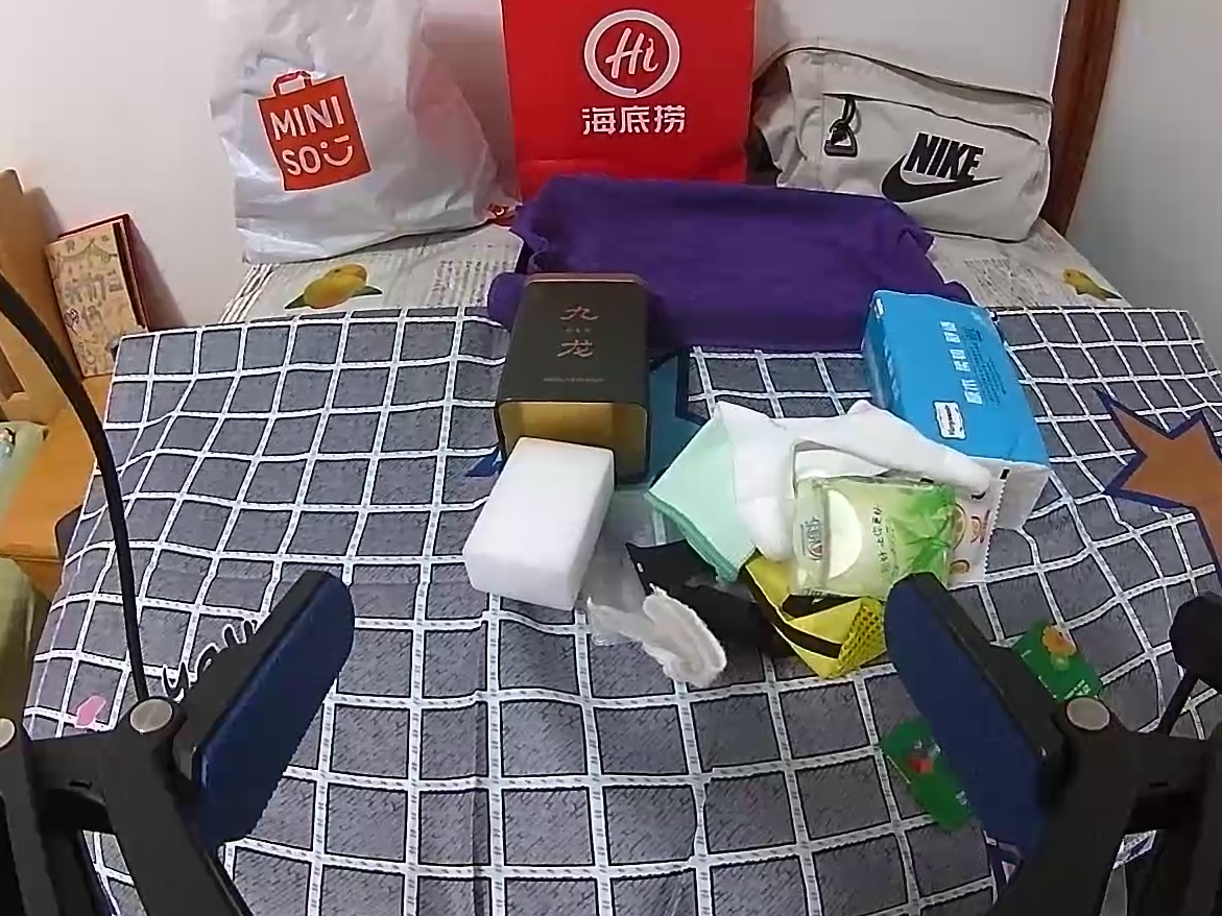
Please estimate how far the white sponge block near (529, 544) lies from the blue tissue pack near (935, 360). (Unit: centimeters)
25.1 cm
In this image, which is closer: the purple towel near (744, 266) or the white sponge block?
The white sponge block
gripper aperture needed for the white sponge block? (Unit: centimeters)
5.4 cm
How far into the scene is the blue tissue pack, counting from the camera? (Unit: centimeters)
34.5 cm
